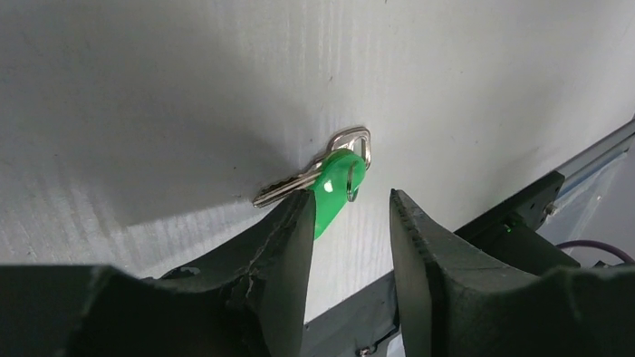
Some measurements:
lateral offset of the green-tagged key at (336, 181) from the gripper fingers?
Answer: left by 0.6 centimeters
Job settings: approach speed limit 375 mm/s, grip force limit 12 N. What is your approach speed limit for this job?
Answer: 375 mm/s
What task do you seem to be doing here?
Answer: Picking up a key
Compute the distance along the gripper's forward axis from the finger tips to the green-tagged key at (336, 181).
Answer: 1.1 centimeters
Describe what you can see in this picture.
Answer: Two dark gripper fingers are positioned near a silver key with a green tag lying on a pale flat surface, with some dark equipment and a cable off to the right.
